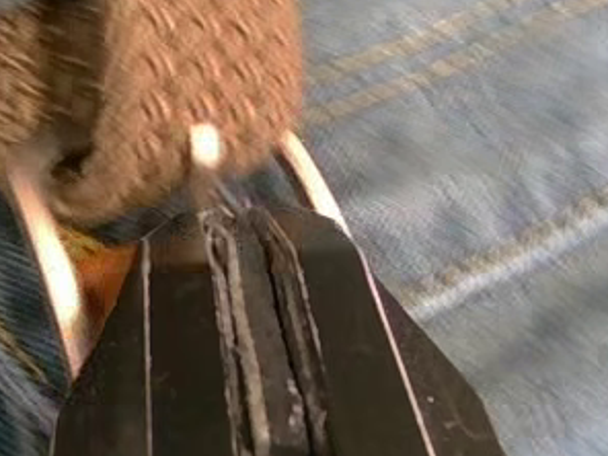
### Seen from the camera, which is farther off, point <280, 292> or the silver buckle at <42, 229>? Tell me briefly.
Looks like the silver buckle at <42, 229>.

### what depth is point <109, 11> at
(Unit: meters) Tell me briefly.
Approximately 0.094 m.

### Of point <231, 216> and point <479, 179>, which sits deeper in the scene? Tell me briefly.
Point <479, 179> sits farther back.

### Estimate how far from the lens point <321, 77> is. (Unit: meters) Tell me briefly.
The depth is 0.141 m.

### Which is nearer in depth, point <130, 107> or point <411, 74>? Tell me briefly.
Point <130, 107>, by the look of it.

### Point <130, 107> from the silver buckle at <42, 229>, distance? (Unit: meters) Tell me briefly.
Straight line: 0.021 m.

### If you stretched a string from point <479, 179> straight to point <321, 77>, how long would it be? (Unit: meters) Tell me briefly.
0.031 m or so.

